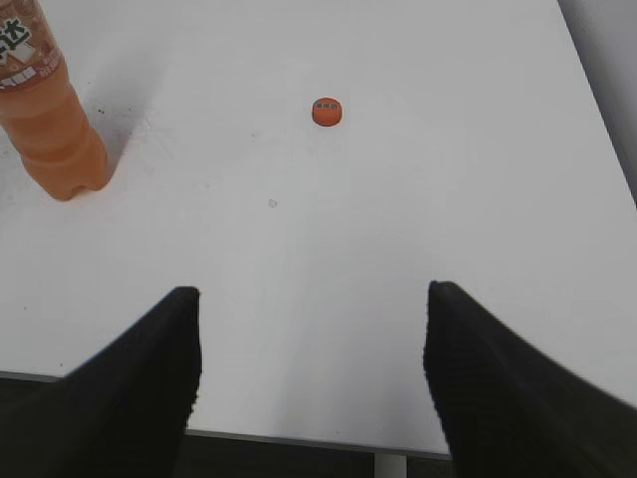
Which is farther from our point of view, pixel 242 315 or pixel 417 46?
pixel 417 46

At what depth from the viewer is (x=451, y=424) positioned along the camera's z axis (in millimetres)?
103

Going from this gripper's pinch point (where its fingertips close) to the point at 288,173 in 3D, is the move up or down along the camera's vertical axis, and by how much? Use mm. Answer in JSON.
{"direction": "up", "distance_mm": 66}

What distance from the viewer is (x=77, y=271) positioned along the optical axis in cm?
35.5

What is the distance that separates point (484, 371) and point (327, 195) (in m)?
0.33

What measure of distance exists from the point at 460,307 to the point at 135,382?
64mm

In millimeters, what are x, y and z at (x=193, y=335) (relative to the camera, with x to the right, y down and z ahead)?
(-28, 26, 109)

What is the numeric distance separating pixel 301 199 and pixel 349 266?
7.3 cm

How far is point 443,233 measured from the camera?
1.280 feet

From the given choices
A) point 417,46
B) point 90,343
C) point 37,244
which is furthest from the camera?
point 417,46

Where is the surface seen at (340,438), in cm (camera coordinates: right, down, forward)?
(1.2, 13.3, 30.0)

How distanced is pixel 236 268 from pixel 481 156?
0.24m

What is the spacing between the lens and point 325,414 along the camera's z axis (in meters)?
0.31

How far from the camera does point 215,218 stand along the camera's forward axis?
0.39 m

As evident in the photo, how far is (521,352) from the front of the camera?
86 mm

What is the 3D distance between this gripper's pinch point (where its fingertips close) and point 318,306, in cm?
23.1

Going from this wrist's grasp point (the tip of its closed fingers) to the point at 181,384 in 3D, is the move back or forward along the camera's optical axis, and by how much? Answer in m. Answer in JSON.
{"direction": "back", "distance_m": 0.019}

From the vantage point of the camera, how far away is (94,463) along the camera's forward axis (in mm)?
64

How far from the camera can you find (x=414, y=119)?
1.517ft

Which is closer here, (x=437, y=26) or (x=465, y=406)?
(x=465, y=406)

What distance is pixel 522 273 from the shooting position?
373 mm

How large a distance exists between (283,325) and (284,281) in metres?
0.03

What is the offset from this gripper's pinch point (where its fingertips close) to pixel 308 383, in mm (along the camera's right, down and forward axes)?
(-7, 81, 197)

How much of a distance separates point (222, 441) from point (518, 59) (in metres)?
0.47

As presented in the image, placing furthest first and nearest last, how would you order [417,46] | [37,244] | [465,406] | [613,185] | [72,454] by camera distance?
[417,46]
[613,185]
[37,244]
[465,406]
[72,454]

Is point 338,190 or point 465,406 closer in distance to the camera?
point 465,406

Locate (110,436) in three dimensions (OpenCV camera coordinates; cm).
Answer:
(-2.9, 3.0, 6.9)
